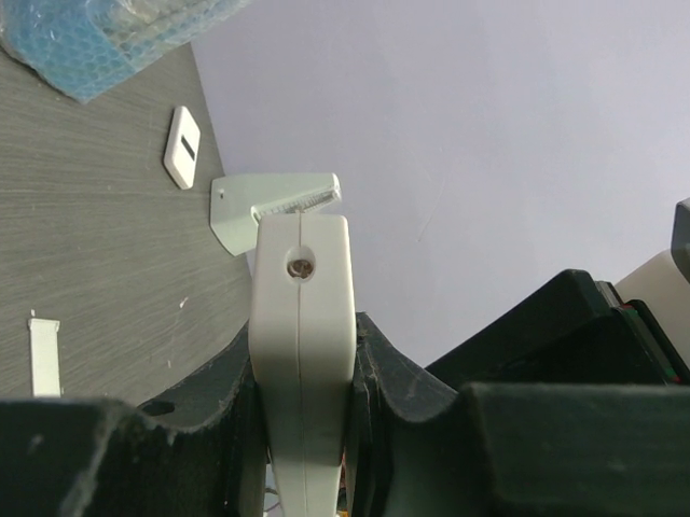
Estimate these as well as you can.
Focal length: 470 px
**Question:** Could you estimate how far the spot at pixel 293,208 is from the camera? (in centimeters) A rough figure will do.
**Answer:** Close to 73 cm.

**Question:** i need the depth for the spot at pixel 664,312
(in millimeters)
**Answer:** 176 mm.

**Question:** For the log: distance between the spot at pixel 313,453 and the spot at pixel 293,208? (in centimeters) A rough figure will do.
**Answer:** Somewhere around 63 cm.

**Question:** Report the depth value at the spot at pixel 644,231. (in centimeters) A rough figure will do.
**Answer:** Close to 82 cm.

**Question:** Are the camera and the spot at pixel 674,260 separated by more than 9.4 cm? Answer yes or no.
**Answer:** Yes.

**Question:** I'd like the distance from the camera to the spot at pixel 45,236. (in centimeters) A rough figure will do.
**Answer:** Roughly 35 cm.

